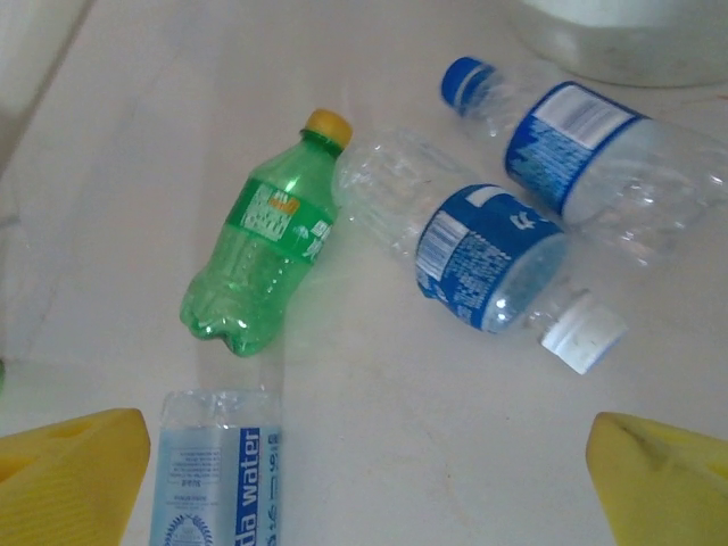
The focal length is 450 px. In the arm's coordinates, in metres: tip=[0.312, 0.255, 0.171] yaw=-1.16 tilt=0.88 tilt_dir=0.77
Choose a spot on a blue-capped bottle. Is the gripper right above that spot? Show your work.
Blue-capped bottle: at (580, 142)
Going straight down, the gripper lands at: (486, 431)
Error right in the image ≈ 0.060 m
Error up in the image ≈ 0.120 m
Image right, in the arm's axes = (cos(yaw), sin(yaw)) = (cos(-1.16), sin(-1.16)) = (0.399, -0.917)
Image up, in the arm's axes = (-sin(yaw), cos(yaw)) = (0.917, 0.399)
Move = error right × image right + error up × image up = 0.060 × (0.399, -0.917) + 0.120 × (0.917, 0.399) = (0.134, -0.007) m
New position = tip + move = (0.312, 0.255) + (0.134, -0.007) = (0.446, 0.248) m
Length of the move = √(0.134² + (-0.007)²) = 0.134 m
Lined up (within 0.02 m)? 0.134 ≥ 0.02, so no
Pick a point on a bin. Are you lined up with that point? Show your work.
Bin: at (637, 39)
Going straight down, the gripper lands at: (486, 431)
Error right in the image ≈ 0.094 m
Error up in the image ≈ 0.180 m
Image right, in the arm's axes = (cos(yaw), sin(yaw)) = (cos(-1.16), sin(-1.16)) = (0.399, -0.917)
Image up, in the arm's axes = (-sin(yaw), cos(yaw)) = (0.917, 0.399)
Move = error right × image right + error up × image up = 0.094 × (0.399, -0.917) + 0.180 × (0.917, 0.399) = (0.203, -0.014) m
New position = tip + move = (0.312, 0.255) + (0.203, -0.014) = (0.515, 0.241) m
Length of the move = √(0.203² + (-0.014)²) = 0.203 m
Lined up (within 0.02 m)? 0.203 ≥ 0.02, so no
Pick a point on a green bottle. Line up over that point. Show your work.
Green bottle: at (264, 264)
Going straight down, the gripper lands at: (486, 431)
Error right in the image ≈ -0.113 m
Error up in the image ≈ 0.092 m
Image right, in the arm's axes = (cos(yaw), sin(yaw)) = (cos(-1.16), sin(-1.16)) = (0.399, -0.917)
Image up, in the arm's axes = (-sin(yaw), cos(yaw)) = (0.917, 0.399)
Move = error right × image right + error up × image up = -0.113 × (0.399, -0.917) + 0.092 × (0.917, 0.399) = (0.039, 0.140) m
New position = tip + move = (0.312, 0.255) + (0.039, 0.140) = (0.351, 0.395) m
Length of the move = √(0.039² + 0.140²) = 0.145 m
Lined up to begin with (within 0.02 m)? 0.145 ≥ 0.02, so no
